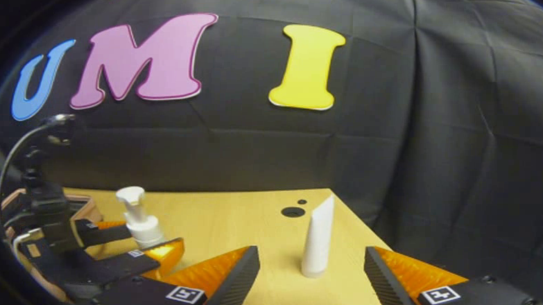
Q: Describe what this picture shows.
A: A gripper with orange and black fingers reaches towards a slim white item on a pale wooden table, with another robot arm to the left and a black curtain hung with colourful letters behind.
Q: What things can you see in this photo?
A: Table, white tube, white bottle-like object, robot grippers, black curtain, coloured letters
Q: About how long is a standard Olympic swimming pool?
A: An Olympic swimming pool is 50 metres long.
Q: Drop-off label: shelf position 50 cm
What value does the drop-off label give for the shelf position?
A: The label gives a shelf position of 50 cm.
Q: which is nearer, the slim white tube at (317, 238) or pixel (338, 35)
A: slim white tube at (317, 238)
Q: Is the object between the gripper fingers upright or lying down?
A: Upright
